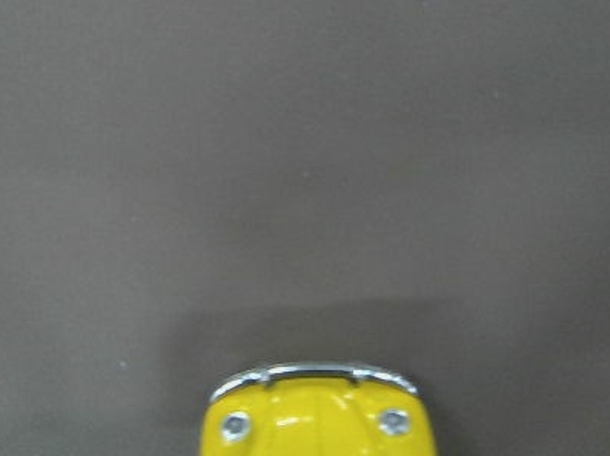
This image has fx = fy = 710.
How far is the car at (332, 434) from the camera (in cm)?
14.4
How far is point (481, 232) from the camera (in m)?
0.155
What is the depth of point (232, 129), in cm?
15.7
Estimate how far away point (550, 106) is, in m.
0.151
